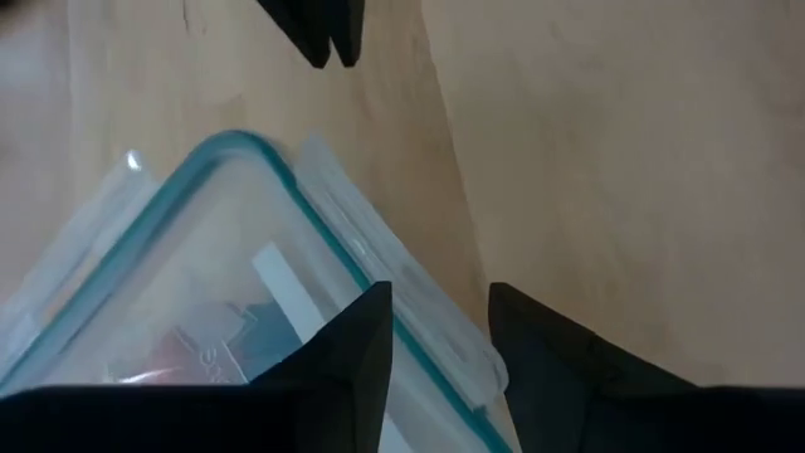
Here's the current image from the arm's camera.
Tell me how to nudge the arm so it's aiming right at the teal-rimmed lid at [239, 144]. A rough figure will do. 122 mm left, then 16 mm up
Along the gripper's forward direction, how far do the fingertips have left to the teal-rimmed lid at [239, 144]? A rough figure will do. 178 mm
